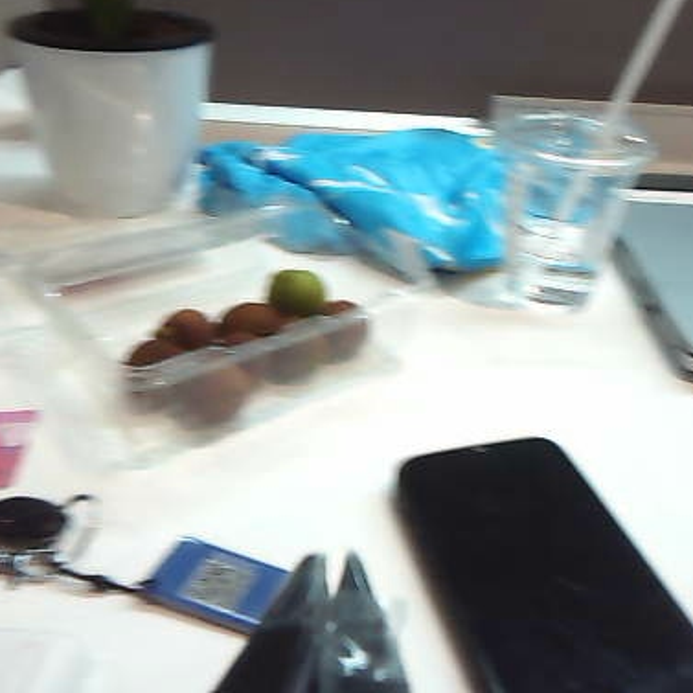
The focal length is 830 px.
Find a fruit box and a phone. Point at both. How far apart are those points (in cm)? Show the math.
Fruit box: at (105, 287), depth ≈ 50.9 cm
Phone: at (554, 605), depth ≈ 30.0 cm
Offset across the image ≈ 26.0 cm
Depth offset = 50.9 - 30.0 = 20.9 cm
Straight-line distance = sqrt(offset across the image^2 + depth offset^2) = sqrt(26.0^2 + 20.9^2) = 33.4 cm
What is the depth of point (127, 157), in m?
0.57
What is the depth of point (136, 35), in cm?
58.4
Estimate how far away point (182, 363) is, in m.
0.35
